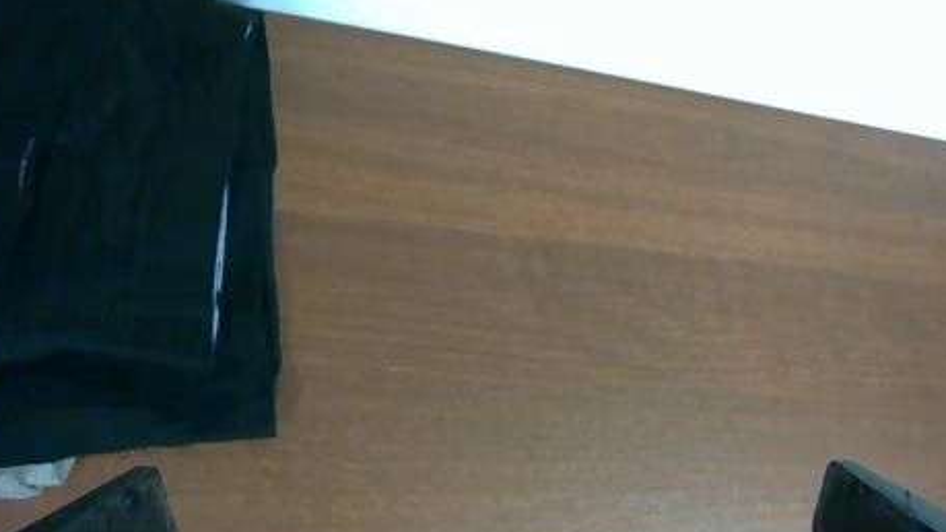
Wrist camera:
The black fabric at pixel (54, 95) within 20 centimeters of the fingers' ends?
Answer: No
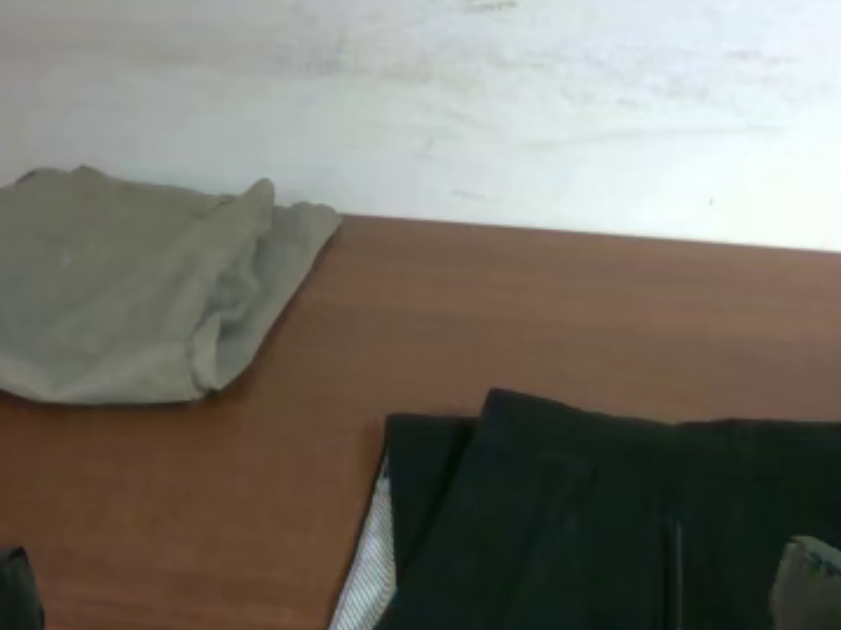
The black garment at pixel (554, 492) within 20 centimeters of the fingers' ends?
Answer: No
